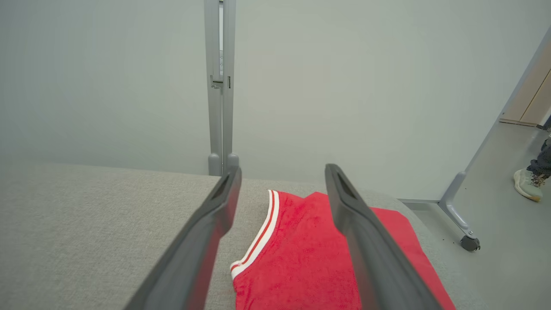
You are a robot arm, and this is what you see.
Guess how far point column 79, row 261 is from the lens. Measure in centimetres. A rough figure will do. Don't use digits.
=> twenty-three centimetres
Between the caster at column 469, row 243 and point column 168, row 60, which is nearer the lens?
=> point column 168, row 60
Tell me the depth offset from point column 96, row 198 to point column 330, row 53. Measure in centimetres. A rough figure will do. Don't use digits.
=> twenty-two centimetres
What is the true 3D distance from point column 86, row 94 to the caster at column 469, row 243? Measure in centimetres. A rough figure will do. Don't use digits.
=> one hundred forty centimetres
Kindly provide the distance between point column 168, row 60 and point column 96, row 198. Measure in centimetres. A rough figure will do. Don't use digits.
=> thirty-four centimetres
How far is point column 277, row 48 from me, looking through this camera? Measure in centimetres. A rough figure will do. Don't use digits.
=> fifty-two centimetres
